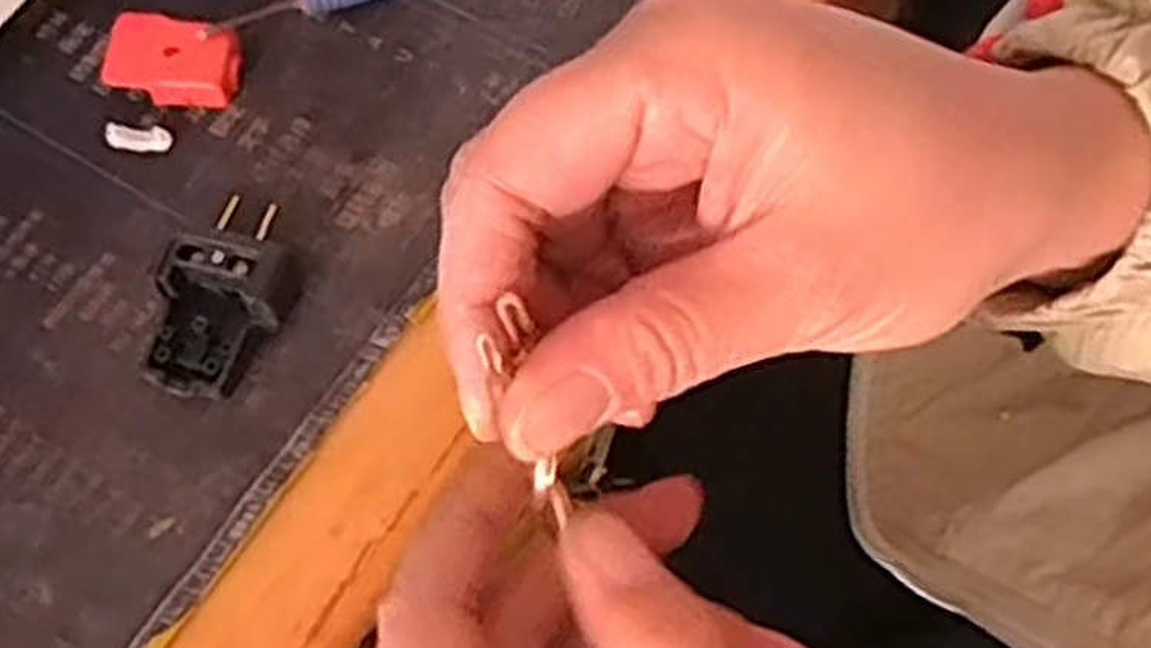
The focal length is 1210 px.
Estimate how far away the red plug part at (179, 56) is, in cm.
39.8
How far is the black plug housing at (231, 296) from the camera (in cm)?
35.0
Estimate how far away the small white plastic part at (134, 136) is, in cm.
38.8
